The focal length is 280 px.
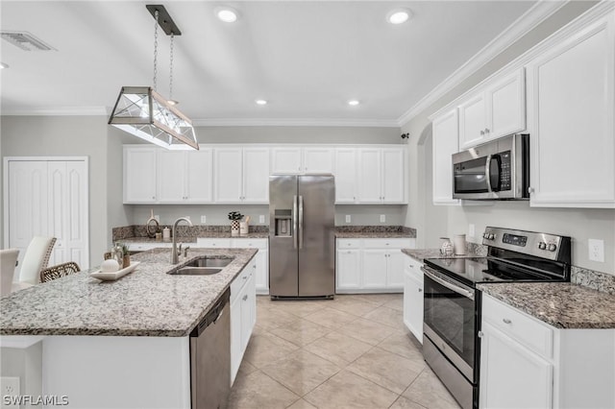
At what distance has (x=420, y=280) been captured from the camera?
2.65m

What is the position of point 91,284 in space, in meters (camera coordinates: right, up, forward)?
(-1.34, -0.50, 1.76)

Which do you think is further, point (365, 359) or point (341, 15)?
point (365, 359)

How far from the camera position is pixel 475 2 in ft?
6.43

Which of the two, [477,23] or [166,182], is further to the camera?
[166,182]

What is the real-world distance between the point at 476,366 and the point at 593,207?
114cm

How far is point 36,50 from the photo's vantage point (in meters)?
2.63

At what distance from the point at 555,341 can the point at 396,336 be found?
1.95m

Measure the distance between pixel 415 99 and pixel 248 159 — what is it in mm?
2626

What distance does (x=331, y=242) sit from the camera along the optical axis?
164 inches

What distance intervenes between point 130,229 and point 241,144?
241 cm

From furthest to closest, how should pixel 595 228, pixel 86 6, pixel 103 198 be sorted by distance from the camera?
pixel 103 198 → pixel 86 6 → pixel 595 228

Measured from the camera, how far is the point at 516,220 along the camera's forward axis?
7.67 feet

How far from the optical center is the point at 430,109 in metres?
3.78

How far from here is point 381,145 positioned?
4.57 metres

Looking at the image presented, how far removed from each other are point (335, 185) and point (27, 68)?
3940mm

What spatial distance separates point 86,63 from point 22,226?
2983mm

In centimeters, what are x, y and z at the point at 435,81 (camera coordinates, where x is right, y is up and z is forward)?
(148, 143, 327)

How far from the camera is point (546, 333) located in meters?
1.29

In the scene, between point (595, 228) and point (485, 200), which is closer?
point (595, 228)

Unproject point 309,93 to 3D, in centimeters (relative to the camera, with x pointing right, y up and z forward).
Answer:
(3, 143, 364)

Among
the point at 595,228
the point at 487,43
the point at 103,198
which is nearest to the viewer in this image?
the point at 595,228

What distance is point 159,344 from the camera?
119 cm
